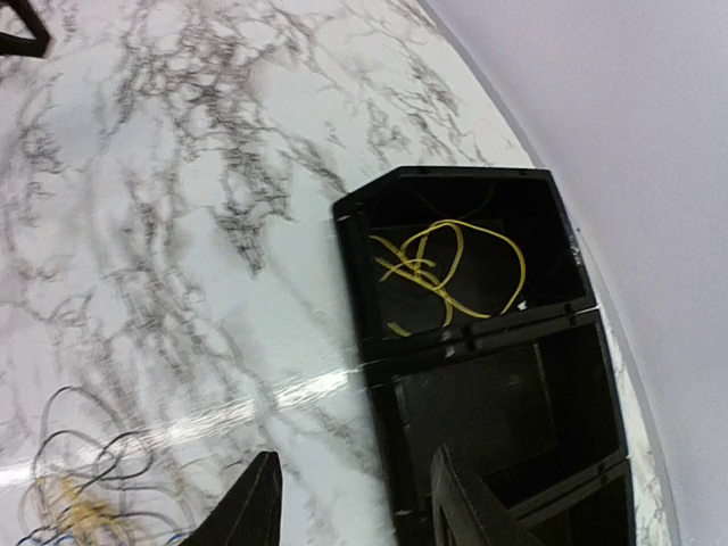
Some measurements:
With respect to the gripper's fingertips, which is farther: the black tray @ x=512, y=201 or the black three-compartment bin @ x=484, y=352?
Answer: the black tray
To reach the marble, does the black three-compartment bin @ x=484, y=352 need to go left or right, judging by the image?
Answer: left
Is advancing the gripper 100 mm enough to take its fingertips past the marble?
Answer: no
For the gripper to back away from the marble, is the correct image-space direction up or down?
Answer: down
